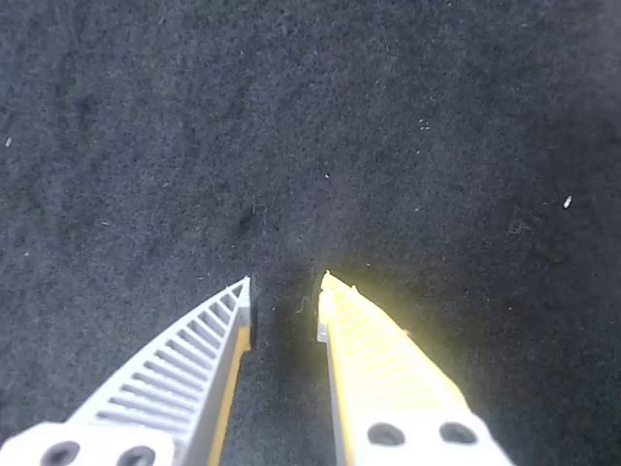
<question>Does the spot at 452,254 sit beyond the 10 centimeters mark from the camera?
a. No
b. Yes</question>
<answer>b</answer>
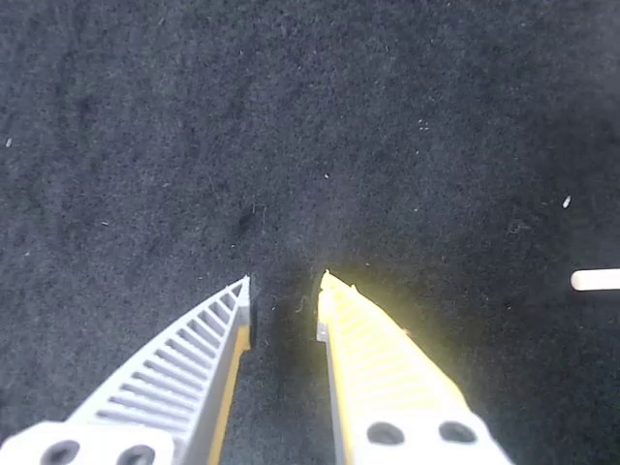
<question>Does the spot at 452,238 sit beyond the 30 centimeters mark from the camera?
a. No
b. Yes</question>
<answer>a</answer>
